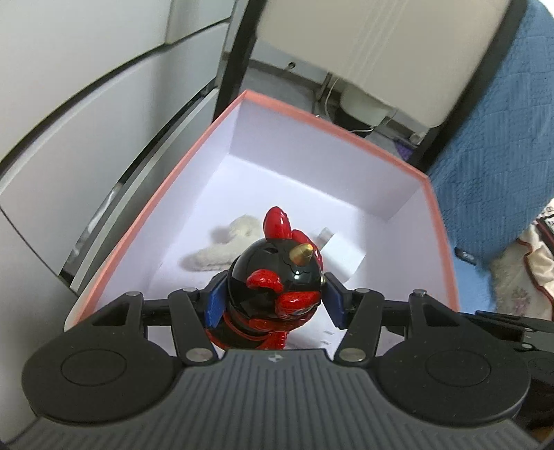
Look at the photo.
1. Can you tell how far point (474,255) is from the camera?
0.475 m
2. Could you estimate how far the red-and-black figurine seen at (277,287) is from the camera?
0.117 m
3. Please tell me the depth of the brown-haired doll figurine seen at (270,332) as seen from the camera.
no brown-haired doll figurine in this image
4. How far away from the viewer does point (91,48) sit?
0.191 m
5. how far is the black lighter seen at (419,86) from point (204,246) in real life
black lighter not visible
